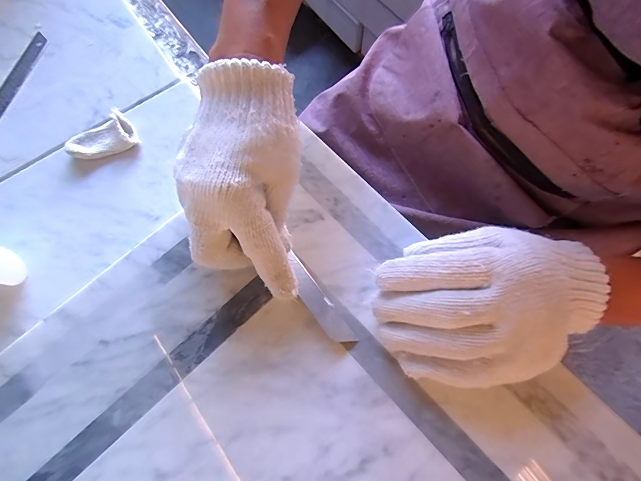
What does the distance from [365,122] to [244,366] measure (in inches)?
11.30

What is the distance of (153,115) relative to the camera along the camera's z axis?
30.7 cm

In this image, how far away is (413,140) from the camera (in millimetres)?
350

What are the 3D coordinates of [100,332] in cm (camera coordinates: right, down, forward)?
(-15.4, 6.4, 23.5)

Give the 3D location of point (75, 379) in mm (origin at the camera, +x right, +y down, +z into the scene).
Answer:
(-165, 94, 226)

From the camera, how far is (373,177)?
0.387m

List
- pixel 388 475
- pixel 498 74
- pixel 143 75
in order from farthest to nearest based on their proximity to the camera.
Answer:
1. pixel 143 75
2. pixel 498 74
3. pixel 388 475

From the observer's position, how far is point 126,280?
0.246 m

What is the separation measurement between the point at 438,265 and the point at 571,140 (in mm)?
170

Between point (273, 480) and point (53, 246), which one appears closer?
point (273, 480)

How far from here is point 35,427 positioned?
0.218 meters

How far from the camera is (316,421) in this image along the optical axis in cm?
21.6

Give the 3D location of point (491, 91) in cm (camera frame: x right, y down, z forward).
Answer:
(14.8, -12.9, 29.1)

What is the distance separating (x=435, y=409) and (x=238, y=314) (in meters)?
0.146

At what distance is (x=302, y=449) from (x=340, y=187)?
0.185 meters

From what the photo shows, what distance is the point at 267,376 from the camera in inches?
8.83

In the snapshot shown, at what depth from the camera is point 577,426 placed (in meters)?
0.213

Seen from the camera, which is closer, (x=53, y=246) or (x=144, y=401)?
(x=144, y=401)

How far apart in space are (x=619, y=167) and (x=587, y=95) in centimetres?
6.4

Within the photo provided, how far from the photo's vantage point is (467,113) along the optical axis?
323mm

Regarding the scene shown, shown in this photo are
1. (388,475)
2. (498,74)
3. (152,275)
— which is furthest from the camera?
(498,74)

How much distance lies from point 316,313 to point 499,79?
0.245m
